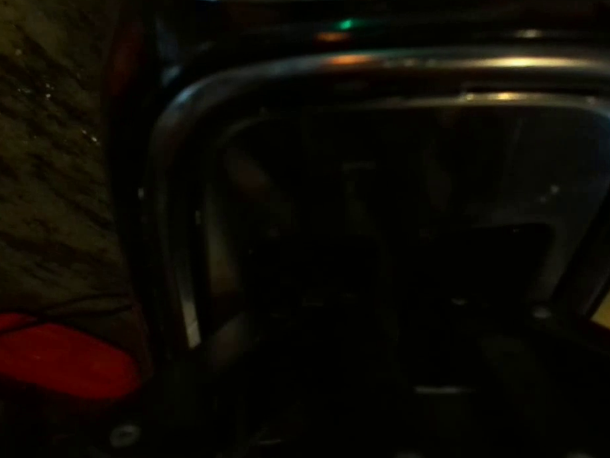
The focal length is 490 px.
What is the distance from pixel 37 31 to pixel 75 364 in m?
0.411

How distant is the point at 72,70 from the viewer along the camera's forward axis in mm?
301

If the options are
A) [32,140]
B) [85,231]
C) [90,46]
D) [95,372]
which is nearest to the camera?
[90,46]

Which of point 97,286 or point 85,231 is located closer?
point 85,231

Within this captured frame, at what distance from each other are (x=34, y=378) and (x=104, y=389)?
0.084 meters

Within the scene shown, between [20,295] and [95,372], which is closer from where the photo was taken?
[20,295]

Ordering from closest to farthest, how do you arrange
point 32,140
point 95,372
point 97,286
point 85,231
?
point 32,140
point 85,231
point 97,286
point 95,372

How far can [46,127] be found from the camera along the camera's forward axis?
332 millimetres

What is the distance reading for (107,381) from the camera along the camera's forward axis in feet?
1.940

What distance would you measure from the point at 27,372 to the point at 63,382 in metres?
0.044

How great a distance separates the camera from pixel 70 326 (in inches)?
20.38

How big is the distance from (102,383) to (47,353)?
0.082 m

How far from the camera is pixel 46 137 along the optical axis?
33.9 cm

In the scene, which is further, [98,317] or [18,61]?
[98,317]

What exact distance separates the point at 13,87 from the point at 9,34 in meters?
0.038

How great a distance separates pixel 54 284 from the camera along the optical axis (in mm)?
464

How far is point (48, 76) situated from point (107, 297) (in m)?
0.245

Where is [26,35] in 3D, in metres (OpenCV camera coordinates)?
(-0.167, -0.116, 0.284)

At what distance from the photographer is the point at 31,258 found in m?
0.436

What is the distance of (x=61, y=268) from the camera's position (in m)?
0.447

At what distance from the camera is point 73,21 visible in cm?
27.8

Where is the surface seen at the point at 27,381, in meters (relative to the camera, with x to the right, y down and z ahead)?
(-0.344, 0.190, 0.588)

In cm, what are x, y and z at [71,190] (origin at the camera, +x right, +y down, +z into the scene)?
(-18.4, -3.0, 37.6)
